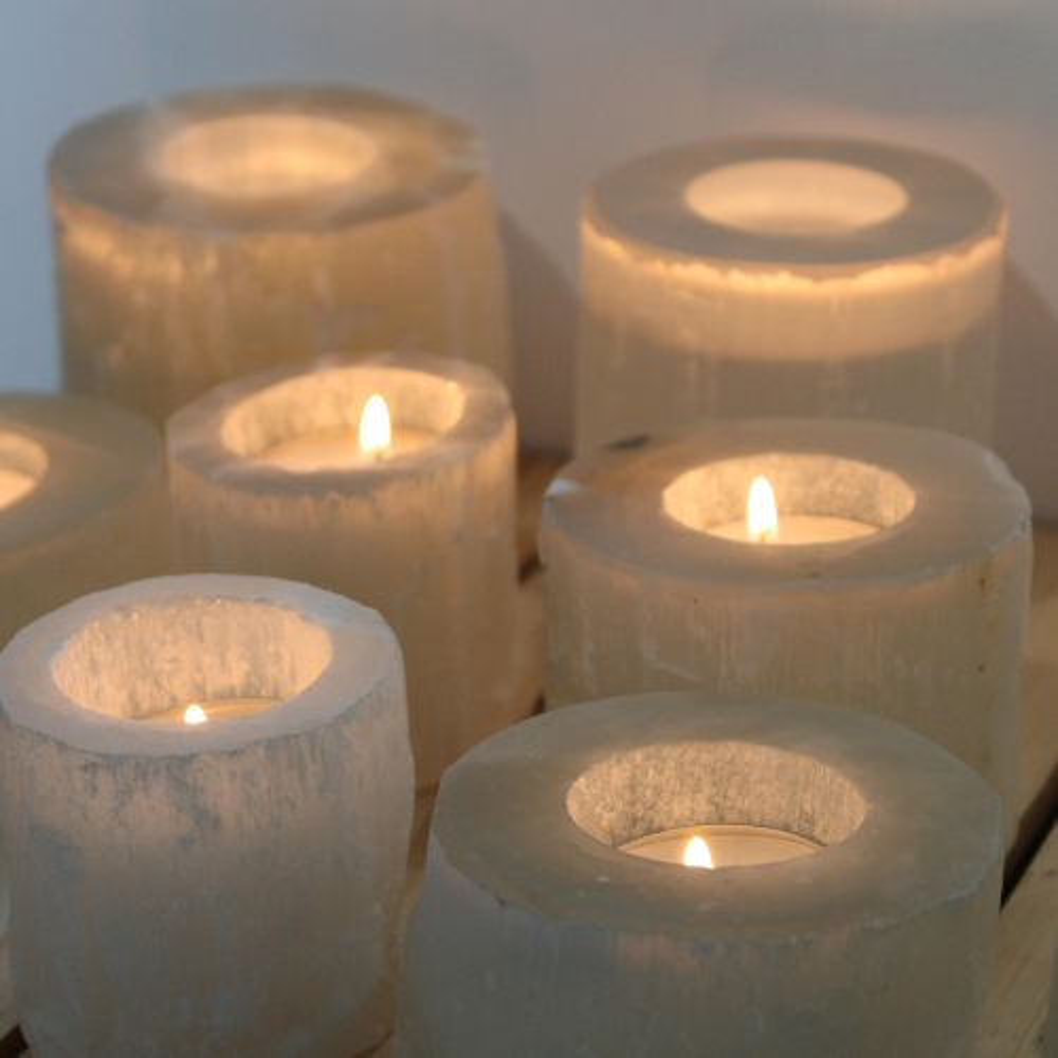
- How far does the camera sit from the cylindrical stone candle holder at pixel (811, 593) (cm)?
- 46.8 centimeters
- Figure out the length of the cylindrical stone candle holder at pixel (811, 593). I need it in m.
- 0.087 meters
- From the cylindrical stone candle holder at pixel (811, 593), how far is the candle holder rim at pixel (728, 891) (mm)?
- 87 millimeters
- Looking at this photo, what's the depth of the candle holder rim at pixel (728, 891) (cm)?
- 39.3 centimeters
